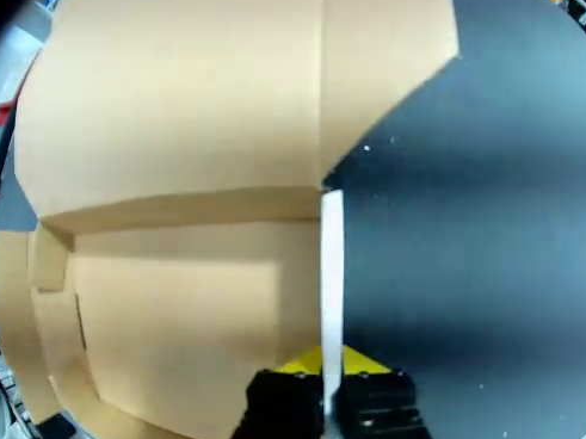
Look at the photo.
Prompt: 200 mm — is pixel [401, 232] closer than that to the camera? Write 1 for yes and 0 for no.
Response: 1

Prompt: Depth check: is pixel [135, 260] in front of pixel [507, 214] from the camera's point of view? Write 1 for yes and 0 for no.
Response: 0

Prompt: How far off is pixel [239, 314] from pixel [356, 68]? Report lengths in millimetres.
Response: 148 mm

Prompt: how far away is pixel [356, 68] from the camera in this shot
Report lengths in millimetres.
Response: 124 mm

Prompt: How far is pixel [480, 211] from me, looking through this camera? Report lengths in millimetres.
Response: 102 mm

Prompt: How far apart, point to point, are pixel [507, 214] and pixel [480, 211]? Report lengths in millimetres.
Response: 20 mm

